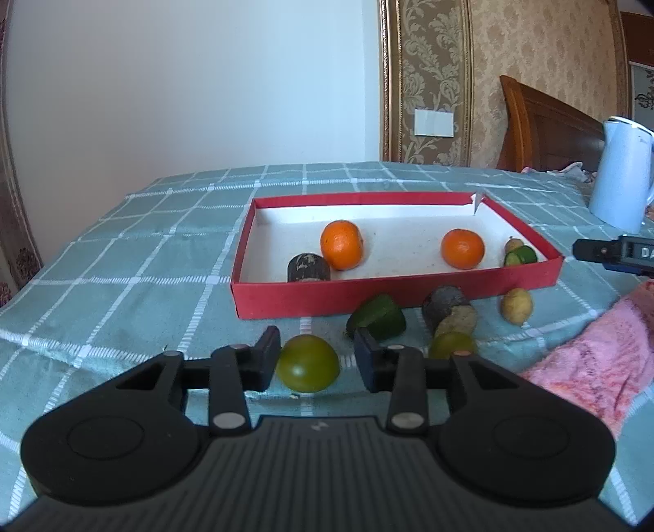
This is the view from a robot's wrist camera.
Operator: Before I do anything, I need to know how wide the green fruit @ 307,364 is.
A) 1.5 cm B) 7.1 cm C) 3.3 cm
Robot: C
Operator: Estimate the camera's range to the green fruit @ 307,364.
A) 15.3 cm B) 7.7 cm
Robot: A
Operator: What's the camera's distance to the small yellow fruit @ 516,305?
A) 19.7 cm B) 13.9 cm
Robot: A
